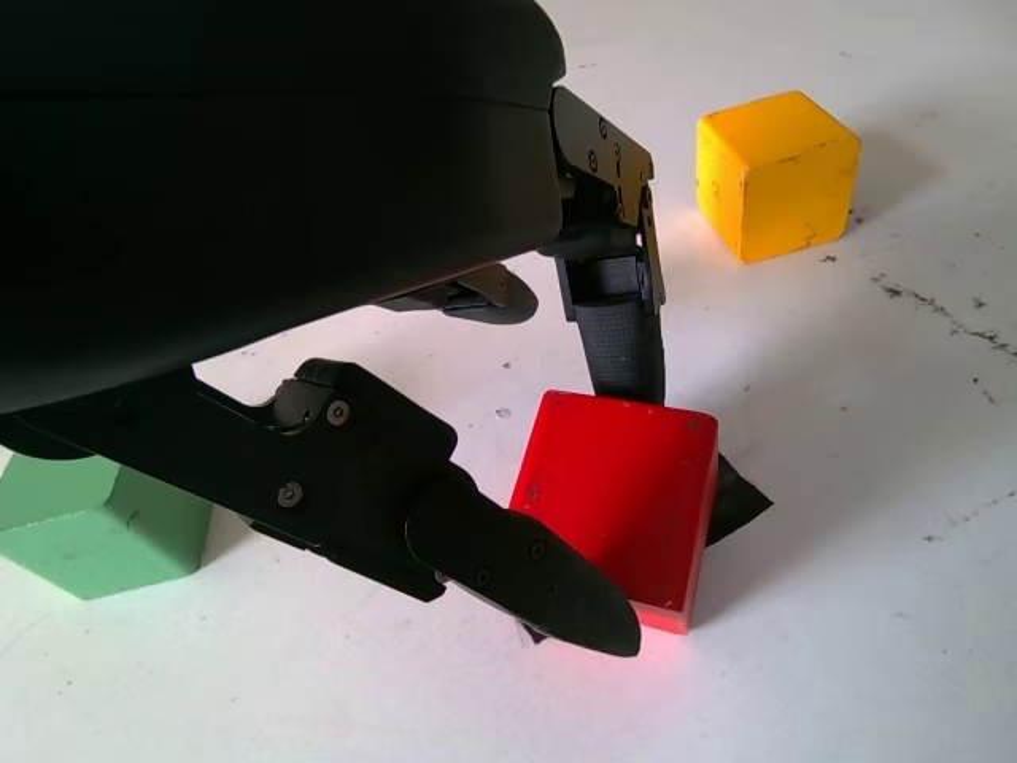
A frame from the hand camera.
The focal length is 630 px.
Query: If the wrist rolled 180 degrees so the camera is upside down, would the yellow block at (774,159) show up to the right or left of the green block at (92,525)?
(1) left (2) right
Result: 1
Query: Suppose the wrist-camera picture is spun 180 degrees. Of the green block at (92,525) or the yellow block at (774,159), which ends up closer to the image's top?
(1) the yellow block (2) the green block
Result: 2
